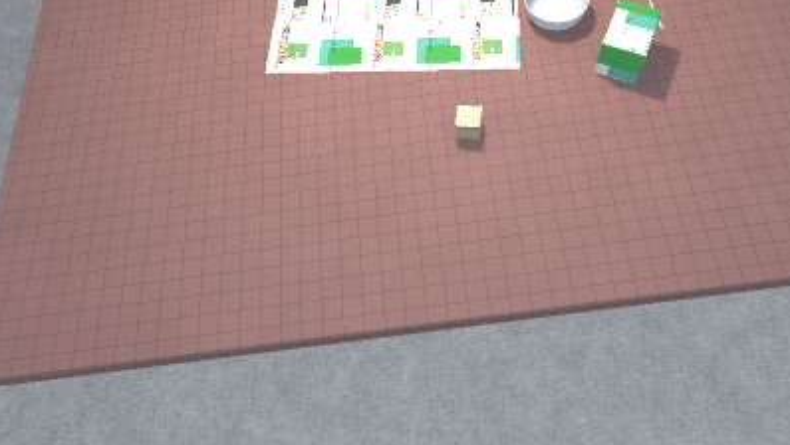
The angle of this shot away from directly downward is 24 deg.
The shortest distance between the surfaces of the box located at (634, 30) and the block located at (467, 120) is 13.9cm.
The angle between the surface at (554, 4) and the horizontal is 2 deg.
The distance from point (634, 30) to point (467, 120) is 20.1cm.
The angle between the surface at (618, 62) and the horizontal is 90 deg.
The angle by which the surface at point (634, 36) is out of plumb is 90 deg.
